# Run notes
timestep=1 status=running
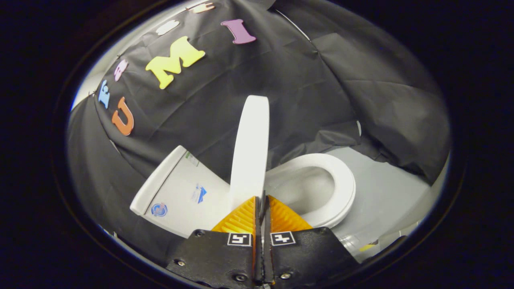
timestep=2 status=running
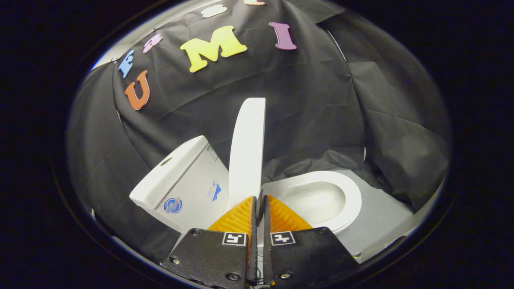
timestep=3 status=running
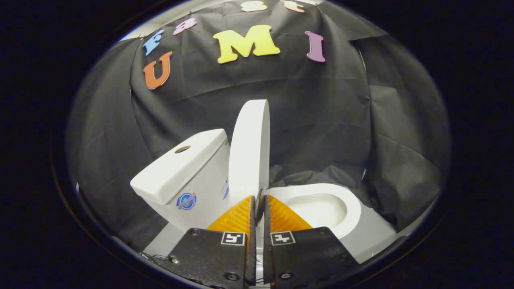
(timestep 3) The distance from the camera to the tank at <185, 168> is 22.5 centimeters.
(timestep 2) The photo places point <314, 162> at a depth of 114.3 centimeters.
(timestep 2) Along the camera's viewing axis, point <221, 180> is 47.6 centimeters out.
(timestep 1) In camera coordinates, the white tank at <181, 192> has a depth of 34.2 centimeters.
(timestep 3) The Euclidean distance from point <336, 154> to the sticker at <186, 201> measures 115.8 centimeters.
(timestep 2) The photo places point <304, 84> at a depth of 77.6 centimeters.
